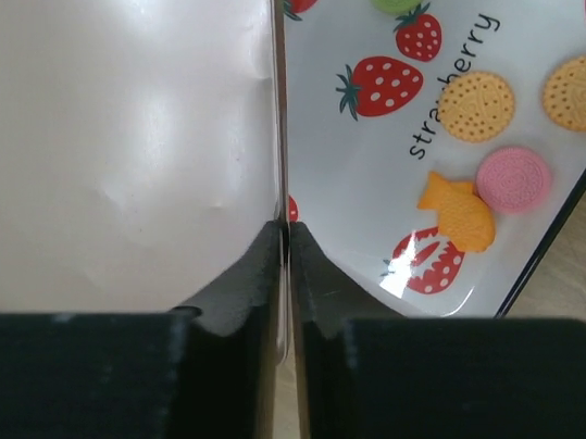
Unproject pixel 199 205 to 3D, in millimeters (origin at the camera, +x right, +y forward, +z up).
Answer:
(-41, 186, 6)

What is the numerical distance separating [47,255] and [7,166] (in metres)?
0.045

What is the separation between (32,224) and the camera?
0.196 m

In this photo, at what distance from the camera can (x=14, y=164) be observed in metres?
0.193

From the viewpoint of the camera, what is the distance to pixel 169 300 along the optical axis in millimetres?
190

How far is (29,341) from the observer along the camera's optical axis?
34 mm

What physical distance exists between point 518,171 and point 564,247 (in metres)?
0.059

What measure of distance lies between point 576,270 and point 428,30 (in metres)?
0.193

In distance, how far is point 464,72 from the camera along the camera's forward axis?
29.8 cm

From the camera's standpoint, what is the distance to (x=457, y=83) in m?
0.290

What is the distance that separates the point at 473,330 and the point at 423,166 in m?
0.292

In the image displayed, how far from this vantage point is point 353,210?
334 mm

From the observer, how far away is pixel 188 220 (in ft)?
0.614

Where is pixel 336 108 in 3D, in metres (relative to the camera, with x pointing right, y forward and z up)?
(0.034, 0.337, 0.089)

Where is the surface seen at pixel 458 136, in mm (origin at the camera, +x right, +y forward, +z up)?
(113, 291, 57)

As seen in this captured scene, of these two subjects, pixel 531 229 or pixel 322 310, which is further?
pixel 531 229

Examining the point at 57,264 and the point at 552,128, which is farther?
the point at 552,128

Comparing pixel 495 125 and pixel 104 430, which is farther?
pixel 495 125

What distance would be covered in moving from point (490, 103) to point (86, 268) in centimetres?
26.4

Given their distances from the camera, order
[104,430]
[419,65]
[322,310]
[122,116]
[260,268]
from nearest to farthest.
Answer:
[104,430], [322,310], [260,268], [122,116], [419,65]

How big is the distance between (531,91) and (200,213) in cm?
23.5

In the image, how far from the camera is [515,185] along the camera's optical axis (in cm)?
28.1

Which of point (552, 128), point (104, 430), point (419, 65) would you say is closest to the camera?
point (104, 430)
